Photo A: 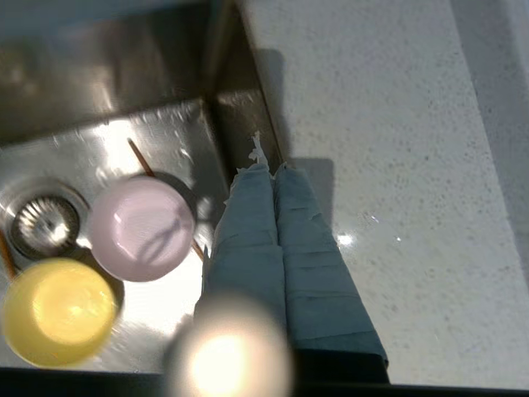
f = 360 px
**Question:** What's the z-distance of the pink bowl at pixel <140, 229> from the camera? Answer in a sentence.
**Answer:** In camera coordinates, the pink bowl at pixel <140, 229> has a depth of 41.7 centimeters.

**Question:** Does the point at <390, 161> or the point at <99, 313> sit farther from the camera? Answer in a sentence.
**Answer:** Of the point at <390, 161> and the point at <99, 313>, the one sitting further away is the point at <99, 313>.

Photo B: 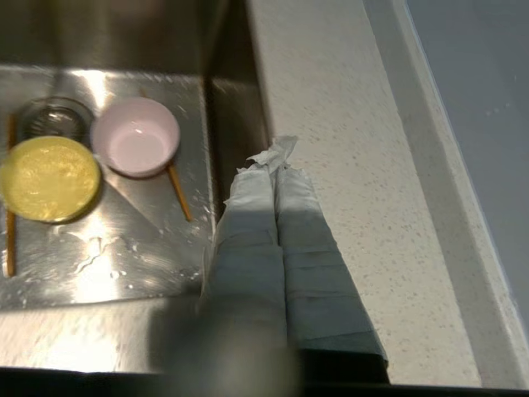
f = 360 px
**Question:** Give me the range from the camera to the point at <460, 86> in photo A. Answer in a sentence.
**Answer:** Along the camera's viewing axis, the point at <460, 86> in photo A is 28.9 centimeters out.

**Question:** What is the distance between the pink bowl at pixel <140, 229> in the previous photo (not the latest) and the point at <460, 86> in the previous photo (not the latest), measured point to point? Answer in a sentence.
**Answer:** Between the pink bowl at pixel <140, 229> in the previous photo (not the latest) and the point at <460, 86> in the previous photo (not the latest), the distance is 35.2 centimeters.

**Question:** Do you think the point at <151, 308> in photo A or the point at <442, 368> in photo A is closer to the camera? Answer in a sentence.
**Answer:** When the point at <151, 308> in photo A and the point at <442, 368> in photo A are compared by distance to the camera, the closer is the point at <442, 368> in photo A.

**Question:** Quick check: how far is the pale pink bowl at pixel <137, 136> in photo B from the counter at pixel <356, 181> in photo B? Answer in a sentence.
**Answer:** A straight line from the pale pink bowl at pixel <137, 136> in photo B to the counter at pixel <356, 181> in photo B would be 33.3 centimeters long.

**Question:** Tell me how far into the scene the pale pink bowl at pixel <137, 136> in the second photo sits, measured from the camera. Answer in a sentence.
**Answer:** The pale pink bowl at pixel <137, 136> in the second photo appears at a camera distance of 52.2 centimeters.

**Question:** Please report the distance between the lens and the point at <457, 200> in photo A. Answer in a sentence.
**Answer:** From the lens, the point at <457, 200> in photo A is about 28.6 centimeters away.

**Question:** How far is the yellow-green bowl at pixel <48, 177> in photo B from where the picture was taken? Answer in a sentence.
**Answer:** The scene depth at the yellow-green bowl at pixel <48, 177> in photo B is 44.1 centimeters.

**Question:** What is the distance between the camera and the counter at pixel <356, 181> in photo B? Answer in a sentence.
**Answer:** The estimated depth of the counter at pixel <356, 181> in photo B from the camera is 37.0 centimeters.

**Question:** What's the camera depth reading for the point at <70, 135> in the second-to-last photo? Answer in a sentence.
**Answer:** The estimated depth of the point at <70, 135> in the second-to-last photo from the camera is 41.1 centimeters.

